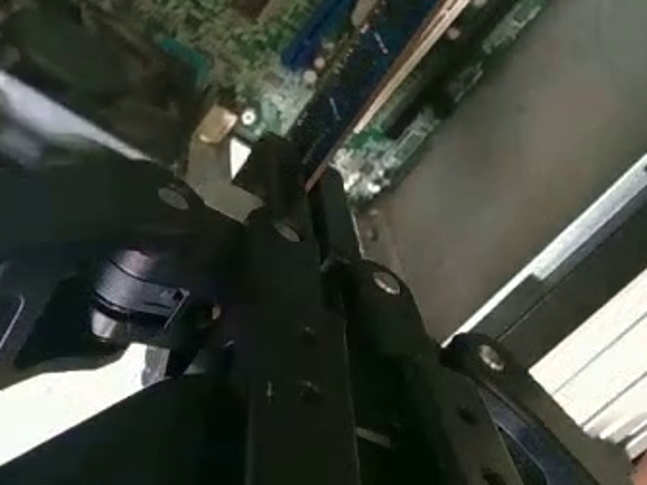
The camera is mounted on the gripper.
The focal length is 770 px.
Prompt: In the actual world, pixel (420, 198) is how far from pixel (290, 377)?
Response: Roughly 11.4 in.

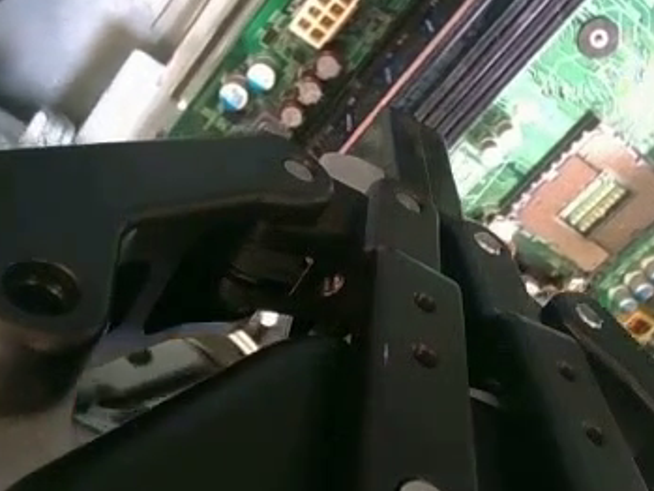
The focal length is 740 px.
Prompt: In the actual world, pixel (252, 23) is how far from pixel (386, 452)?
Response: Roughly 6.2 in.

